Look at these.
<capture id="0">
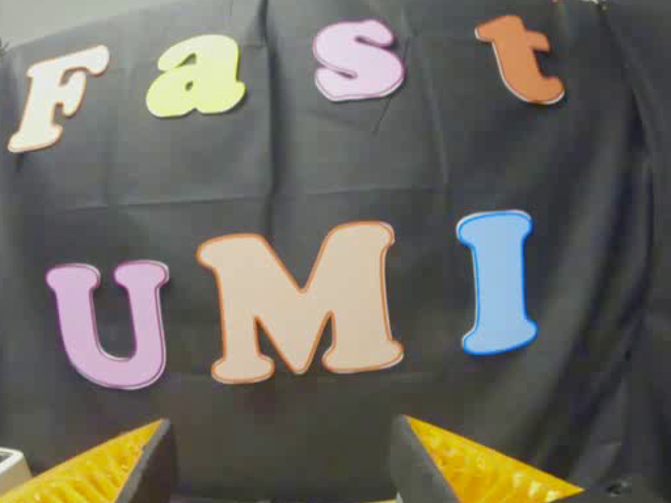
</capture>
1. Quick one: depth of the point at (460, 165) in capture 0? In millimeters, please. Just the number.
797
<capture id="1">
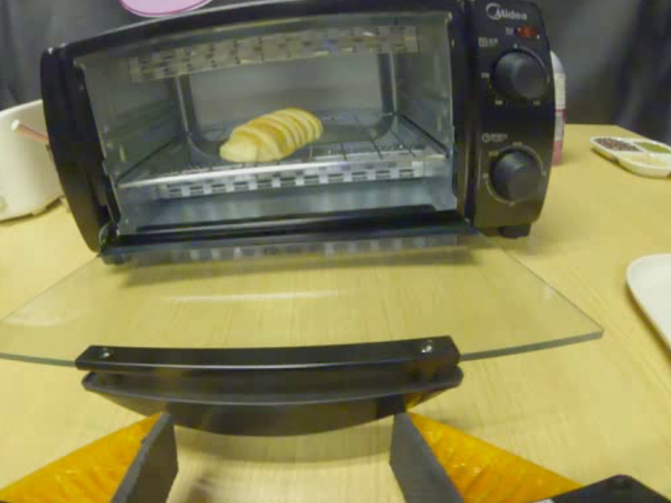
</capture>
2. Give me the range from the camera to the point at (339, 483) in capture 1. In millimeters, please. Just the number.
150
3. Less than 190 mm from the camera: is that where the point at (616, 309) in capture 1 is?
no
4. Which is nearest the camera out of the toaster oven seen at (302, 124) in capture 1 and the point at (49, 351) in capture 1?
point at (49, 351) in capture 1
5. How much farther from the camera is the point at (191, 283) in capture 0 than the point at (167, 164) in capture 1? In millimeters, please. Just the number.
405
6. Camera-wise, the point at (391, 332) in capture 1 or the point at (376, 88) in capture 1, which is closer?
point at (391, 332) in capture 1
